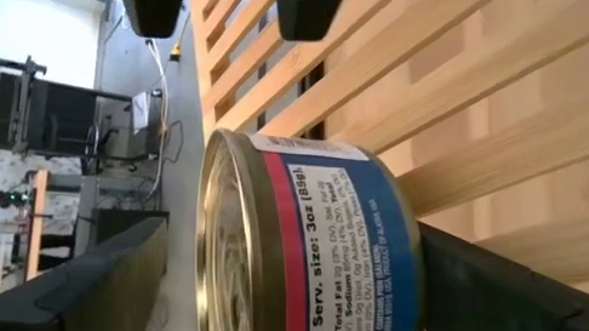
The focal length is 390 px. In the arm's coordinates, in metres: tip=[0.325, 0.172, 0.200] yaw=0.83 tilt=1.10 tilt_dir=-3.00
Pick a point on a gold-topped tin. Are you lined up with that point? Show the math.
Gold-topped tin: at (302, 261)
Where the gripper would land if lowered straight down: (377, 238)
Gap right in the picture ≈ 0.021 m, after correcting for the viewing angle (in raw pixels, the point is left of the landing spot)
Gap up in the picture ≈ -0.008 m
Picture right, in the arm's axes = (cos(yaw), sin(yaw)) = (cos(0.83), sin(0.83)) = (0.675, 0.738)
Picture up, in the arm's axes = (-sin(yaw), cos(yaw)) = (-0.738, 0.675)
Move = gap right · picture right + gap up · picture up = 0.021 · (0.675, 0.738) + (-0.008) · (-0.738, 0.675) = (0.020, 0.010) m
Target = tip + move = (0.325, 0.172) + (0.020, 0.010) = (0.345, 0.182) m
Length of the move = √(0.020² + 0.010²) = 0.022 m
Lined up (within 0.02 m)? 0.022 ≥ 0.02, so no
